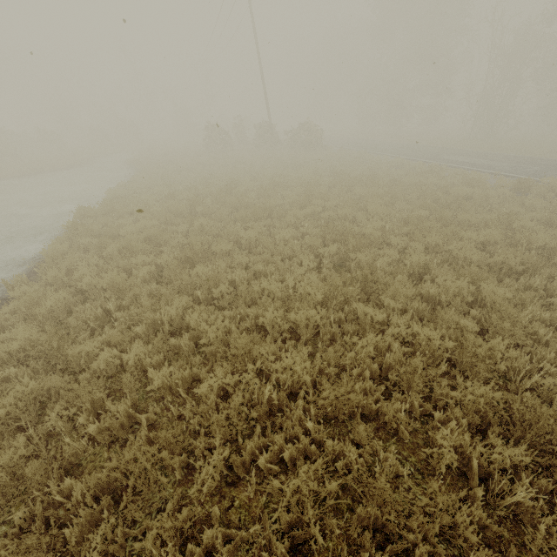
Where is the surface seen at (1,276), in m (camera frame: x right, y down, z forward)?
(-7.58, -0.06, 7.61)

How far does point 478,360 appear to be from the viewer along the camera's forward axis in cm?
417

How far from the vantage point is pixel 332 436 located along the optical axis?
11.4ft

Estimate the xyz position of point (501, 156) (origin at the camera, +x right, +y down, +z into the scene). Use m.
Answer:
(15.47, -8.47, 19.30)

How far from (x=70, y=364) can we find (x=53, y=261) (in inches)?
175

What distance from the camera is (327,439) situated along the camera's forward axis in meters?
3.35

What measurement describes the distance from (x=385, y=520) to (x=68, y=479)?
3135 mm

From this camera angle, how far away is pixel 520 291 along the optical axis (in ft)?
17.7

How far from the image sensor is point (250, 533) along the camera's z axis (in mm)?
2564

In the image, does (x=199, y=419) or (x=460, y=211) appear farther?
(x=460, y=211)

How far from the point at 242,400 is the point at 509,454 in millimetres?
2898

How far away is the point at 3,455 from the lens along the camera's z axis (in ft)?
9.28

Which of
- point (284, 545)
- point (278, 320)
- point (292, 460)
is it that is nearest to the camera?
point (284, 545)

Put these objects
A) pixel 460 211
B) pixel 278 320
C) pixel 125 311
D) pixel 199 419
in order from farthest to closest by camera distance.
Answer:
pixel 460 211 > pixel 125 311 > pixel 278 320 > pixel 199 419

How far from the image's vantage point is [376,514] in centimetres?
259

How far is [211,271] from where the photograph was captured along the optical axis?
6664 millimetres

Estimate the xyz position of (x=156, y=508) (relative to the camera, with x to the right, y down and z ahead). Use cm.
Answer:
(-126, 238, 288)

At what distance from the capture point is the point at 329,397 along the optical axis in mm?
3562

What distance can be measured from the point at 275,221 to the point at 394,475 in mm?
8123

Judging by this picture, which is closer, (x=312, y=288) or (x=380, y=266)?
(x=312, y=288)

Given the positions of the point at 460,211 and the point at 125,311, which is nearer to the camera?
the point at 125,311

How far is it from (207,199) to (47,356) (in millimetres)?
9004
